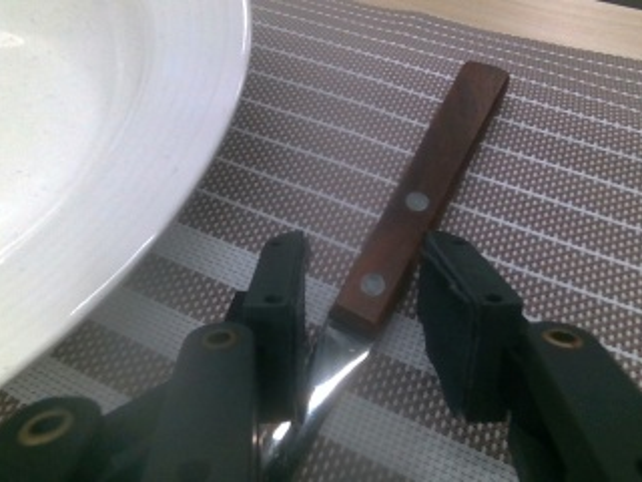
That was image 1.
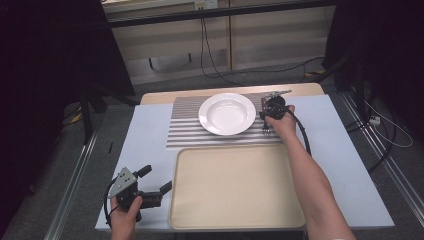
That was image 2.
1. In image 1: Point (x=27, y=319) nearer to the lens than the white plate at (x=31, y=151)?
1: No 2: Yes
2
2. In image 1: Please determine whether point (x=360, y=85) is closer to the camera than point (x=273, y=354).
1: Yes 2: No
2
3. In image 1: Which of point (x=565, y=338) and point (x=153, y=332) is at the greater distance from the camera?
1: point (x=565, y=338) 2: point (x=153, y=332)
2
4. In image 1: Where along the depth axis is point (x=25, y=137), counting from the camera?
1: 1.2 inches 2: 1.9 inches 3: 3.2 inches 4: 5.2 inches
4
